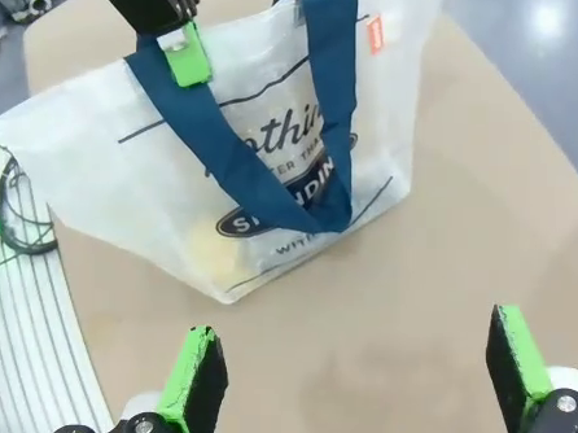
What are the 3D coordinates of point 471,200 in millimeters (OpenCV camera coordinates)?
(165, -15, 406)

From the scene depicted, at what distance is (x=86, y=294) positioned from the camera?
16.99 inches

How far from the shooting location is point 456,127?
0.43 metres

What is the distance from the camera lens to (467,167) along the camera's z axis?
1.365ft

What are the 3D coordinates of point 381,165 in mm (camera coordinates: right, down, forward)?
(75, -42, 375)

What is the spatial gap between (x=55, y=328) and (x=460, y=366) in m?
0.47

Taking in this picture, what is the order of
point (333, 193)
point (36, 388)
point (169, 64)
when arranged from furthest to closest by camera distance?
point (36, 388) → point (333, 193) → point (169, 64)

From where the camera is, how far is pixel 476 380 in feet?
1.16

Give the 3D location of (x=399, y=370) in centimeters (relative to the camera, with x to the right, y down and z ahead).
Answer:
(9.1, 12.7, 36.8)

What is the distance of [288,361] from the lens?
383 mm

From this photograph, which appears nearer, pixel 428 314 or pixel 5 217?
pixel 428 314

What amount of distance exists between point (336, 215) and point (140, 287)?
0.652 ft

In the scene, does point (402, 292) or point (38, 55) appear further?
point (38, 55)

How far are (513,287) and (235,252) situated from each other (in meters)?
0.24

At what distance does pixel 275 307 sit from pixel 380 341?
94mm

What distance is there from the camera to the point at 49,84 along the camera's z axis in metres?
0.57

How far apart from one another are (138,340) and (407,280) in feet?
0.81

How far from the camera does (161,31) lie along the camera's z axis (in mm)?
236

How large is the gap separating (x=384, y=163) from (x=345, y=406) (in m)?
0.20

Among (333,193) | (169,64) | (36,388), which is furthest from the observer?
(36,388)

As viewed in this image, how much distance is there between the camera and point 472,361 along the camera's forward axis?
1.176ft

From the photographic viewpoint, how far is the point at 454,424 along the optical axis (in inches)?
13.51

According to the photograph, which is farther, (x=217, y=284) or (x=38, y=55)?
(x=38, y=55)
